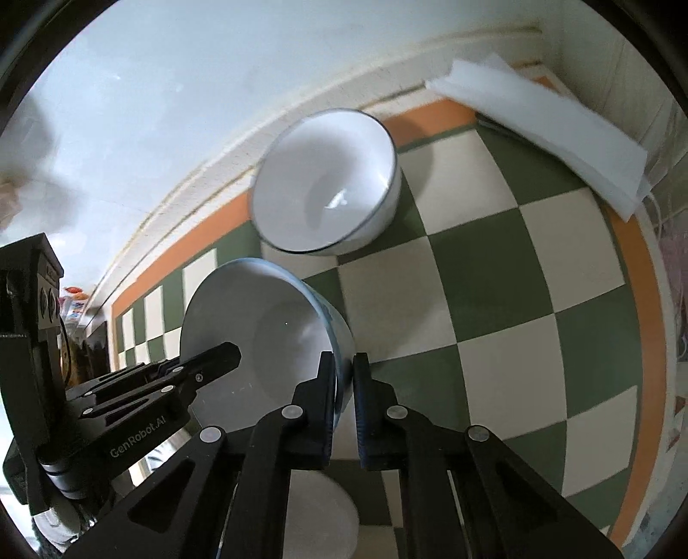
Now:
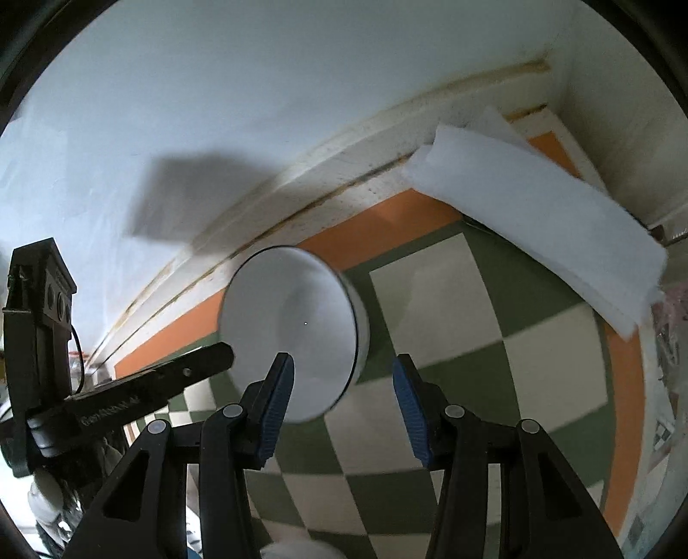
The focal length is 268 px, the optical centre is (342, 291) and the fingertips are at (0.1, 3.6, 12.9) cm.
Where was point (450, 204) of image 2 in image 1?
[473, 108]
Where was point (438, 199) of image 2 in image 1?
[463, 104]
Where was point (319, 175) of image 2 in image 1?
[359, 86]
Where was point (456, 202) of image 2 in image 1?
[479, 107]
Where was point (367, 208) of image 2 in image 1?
[395, 115]
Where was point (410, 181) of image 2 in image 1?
[437, 92]
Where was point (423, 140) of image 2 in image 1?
[443, 70]
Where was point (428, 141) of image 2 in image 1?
[446, 72]
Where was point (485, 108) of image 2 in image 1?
[492, 53]
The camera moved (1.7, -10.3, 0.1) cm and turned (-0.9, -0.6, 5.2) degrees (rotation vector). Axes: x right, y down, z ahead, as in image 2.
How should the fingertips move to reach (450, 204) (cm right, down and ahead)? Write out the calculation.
Same point in image 1: (473, 108)
Lens distortion: too large to triangulate
Depth by eye ≈ 15.8 cm
Right of the camera ≈ 7.0 cm
Down from the camera ≈ -5.7 cm
From the fingertips = (right, down, depth) - fingertips = (7.0, -5.7, 15.8) - (0.1, 3.6, 12.9) = (6.9, -9.3, 2.9) cm
Would closing now pinch that exact spot? no
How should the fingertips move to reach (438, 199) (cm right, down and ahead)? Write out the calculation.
Same point in image 1: (463, 104)
Lens distortion: too large to triangulate
Depth by eye ≈ 16.2 cm
Right of the camera ≈ 6.4 cm
Down from the camera ≈ -6.1 cm
From the fingertips = (right, down, depth) - fingertips = (6.4, -6.1, 16.2) - (0.1, 3.6, 12.9) = (6.3, -9.7, 3.3) cm
Would closing now pinch that exact spot? no
